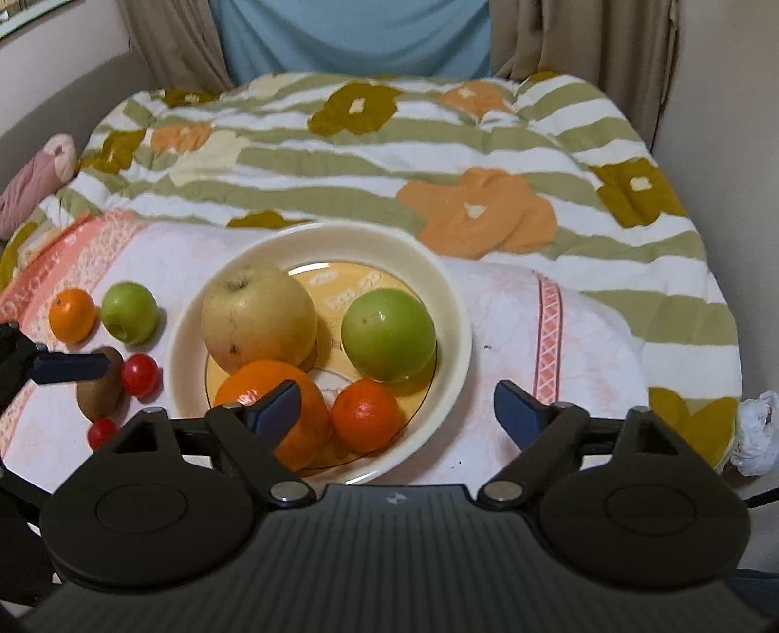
Camera's view: is leftward or rightward the way to push the tangerine @ (255,379) so it ends up touching the green apple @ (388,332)?
Answer:
Rightward
After rotating the photo 90 degrees counterclockwise, is the green apple lower or higher than the tangerine @ (255,379)?
Answer:
Higher
